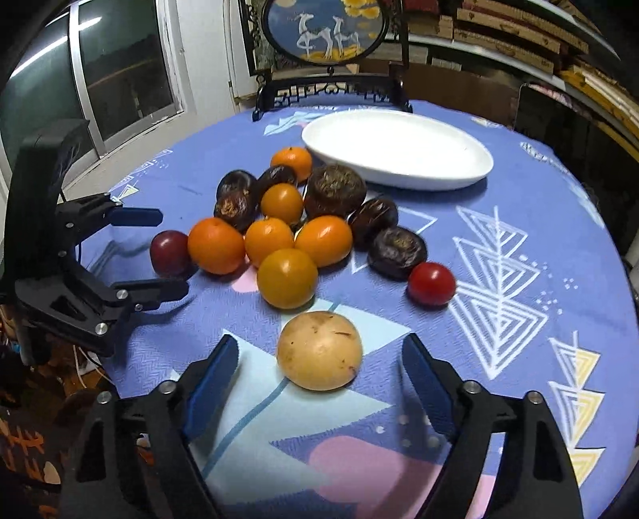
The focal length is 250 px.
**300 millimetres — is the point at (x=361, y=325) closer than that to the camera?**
Yes.

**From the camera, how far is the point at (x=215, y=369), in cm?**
8.9 centimetres.

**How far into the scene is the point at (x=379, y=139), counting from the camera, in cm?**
32.7 centimetres.

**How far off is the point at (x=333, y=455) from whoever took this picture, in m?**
0.092 metres.

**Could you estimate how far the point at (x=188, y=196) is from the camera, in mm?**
269 millimetres.

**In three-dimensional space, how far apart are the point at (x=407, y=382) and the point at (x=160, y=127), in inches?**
59.8 inches.

